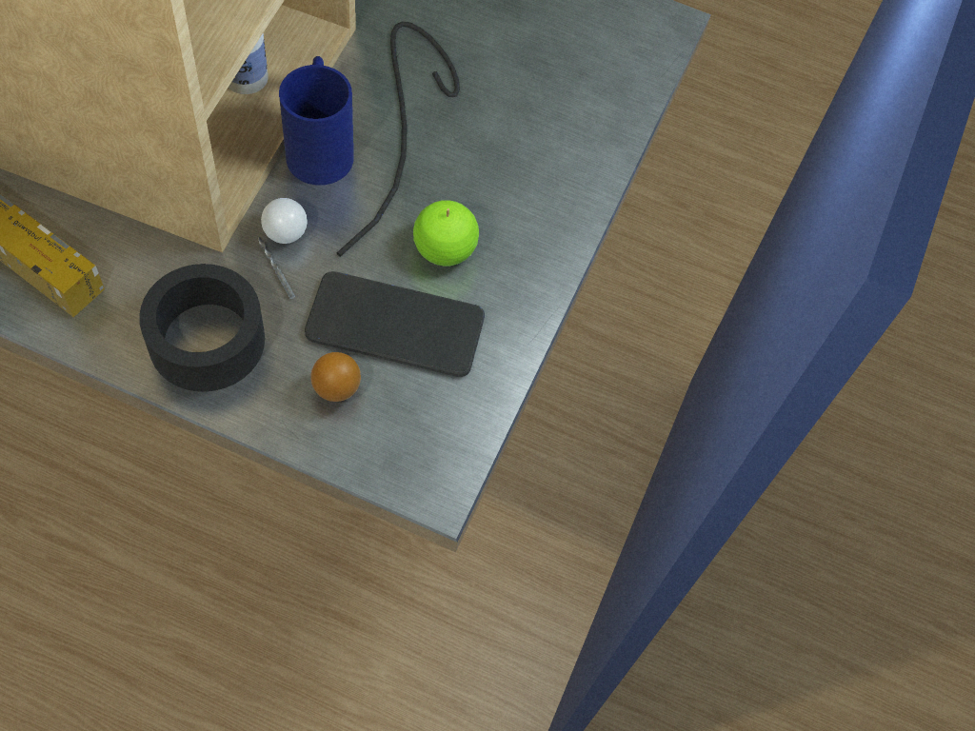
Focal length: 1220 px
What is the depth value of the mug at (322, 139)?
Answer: 44.8 inches
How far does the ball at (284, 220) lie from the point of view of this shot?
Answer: 44.5 inches
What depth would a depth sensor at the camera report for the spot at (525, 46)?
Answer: 51.4 inches
